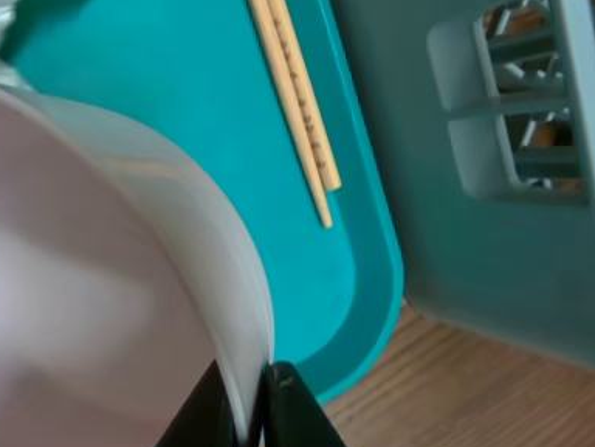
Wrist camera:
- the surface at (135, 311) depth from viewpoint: 11.9 cm
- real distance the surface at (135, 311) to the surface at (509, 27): 20.9 cm
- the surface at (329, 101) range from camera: 20.5 cm
